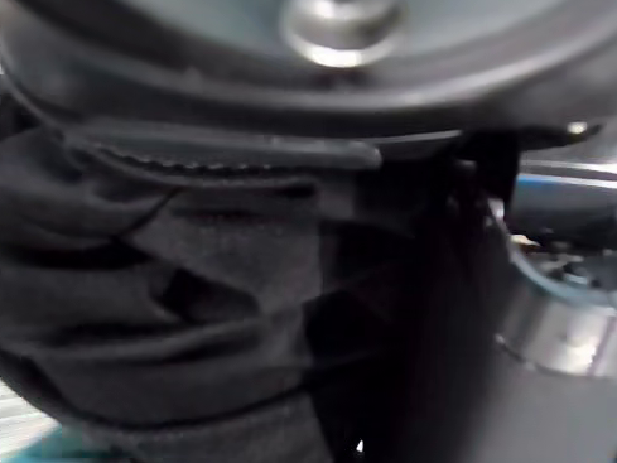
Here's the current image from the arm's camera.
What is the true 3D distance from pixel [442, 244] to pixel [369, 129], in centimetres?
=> 2.2cm.
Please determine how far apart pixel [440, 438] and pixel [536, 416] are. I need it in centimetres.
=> 1.6cm.
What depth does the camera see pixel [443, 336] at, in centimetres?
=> 5.8cm.
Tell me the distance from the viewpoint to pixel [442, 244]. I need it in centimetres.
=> 6.1cm.
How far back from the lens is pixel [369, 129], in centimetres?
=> 5.7cm.
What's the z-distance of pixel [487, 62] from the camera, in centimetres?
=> 4.8cm.
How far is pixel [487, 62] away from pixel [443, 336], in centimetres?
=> 3.9cm.
